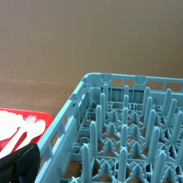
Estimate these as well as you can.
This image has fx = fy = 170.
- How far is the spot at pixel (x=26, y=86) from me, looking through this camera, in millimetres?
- ~638 millimetres
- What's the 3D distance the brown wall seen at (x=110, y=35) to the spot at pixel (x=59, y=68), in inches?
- ~8.9 inches
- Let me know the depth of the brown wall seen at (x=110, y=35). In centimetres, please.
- ~54.4 centimetres
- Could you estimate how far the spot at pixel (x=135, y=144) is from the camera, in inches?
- ~12.6 inches
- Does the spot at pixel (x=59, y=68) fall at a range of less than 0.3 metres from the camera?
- nope
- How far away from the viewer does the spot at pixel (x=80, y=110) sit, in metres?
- ~0.391 metres
